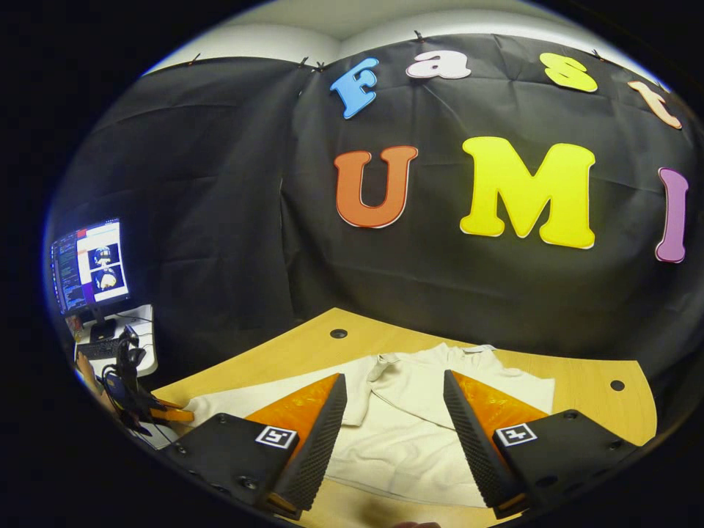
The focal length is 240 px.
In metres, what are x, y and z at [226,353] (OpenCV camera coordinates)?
(-0.651, 0.486, 0.982)

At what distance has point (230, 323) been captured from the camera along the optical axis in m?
0.968

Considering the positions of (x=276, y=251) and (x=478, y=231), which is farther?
(x=276, y=251)

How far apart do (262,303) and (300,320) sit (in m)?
0.225

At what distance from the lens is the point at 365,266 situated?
2.679 feet

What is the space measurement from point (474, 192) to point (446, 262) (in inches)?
9.58

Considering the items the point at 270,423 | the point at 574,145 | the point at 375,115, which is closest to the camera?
the point at 270,423

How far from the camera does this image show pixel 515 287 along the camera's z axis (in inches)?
20.24

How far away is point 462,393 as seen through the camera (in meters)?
0.102

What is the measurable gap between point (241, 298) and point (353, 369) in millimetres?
665

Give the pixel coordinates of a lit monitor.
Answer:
[88,265]

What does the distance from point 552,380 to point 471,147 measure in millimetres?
731

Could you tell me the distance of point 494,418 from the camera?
0.071 meters

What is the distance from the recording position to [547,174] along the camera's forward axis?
40.4 centimetres

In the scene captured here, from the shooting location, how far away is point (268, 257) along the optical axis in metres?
0.994

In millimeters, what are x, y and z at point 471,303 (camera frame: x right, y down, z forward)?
(342, 132, 605)

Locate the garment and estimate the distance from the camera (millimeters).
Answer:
(402,433), 309 millimeters

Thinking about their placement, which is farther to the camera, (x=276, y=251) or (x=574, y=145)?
(x=276, y=251)

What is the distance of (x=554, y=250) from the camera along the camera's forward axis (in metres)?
0.431
